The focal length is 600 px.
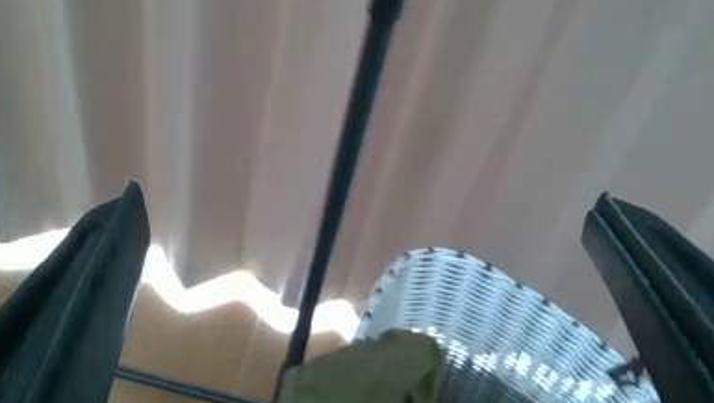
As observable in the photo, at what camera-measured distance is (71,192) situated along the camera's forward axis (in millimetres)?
994

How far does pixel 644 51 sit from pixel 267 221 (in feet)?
2.069

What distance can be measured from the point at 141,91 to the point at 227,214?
26.3 cm

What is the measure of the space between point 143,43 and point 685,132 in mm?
753

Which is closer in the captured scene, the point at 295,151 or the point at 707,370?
the point at 707,370

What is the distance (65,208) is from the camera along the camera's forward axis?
3.370 ft

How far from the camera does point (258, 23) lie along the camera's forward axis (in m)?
0.808

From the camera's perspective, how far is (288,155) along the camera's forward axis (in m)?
0.960

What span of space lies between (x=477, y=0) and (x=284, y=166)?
38.3 centimetres

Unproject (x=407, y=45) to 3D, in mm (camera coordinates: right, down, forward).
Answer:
(68, -215, 848)

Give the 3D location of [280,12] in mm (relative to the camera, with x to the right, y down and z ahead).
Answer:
(-101, -248, 800)

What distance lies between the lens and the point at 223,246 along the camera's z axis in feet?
3.491

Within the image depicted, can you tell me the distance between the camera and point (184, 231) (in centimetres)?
103.9

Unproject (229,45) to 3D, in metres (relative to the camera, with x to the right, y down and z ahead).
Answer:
(-0.177, -0.213, 0.828)

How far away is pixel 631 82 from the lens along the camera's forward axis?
2.667 feet

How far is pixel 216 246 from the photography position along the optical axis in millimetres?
1058

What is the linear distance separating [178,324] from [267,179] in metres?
0.287

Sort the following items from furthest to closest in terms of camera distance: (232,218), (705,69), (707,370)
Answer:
(232,218) → (705,69) → (707,370)

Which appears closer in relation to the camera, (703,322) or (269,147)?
(703,322)

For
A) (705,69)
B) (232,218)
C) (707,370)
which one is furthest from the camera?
(232,218)

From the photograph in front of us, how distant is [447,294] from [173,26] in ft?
1.650

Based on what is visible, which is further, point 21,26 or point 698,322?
point 21,26

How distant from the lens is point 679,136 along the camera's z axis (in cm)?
84.2
